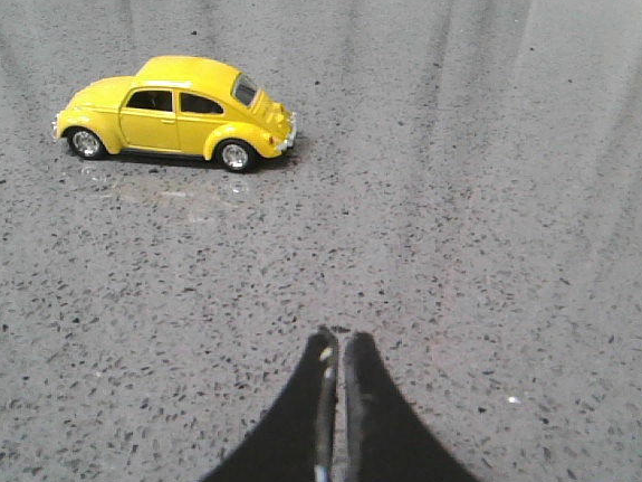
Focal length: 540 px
Does the car fit in 0.09 m of space side to side? Reply YES or NO.
YES.

What is the true length of the car, not its size in pixels? In metres, please. Number only.
0.107

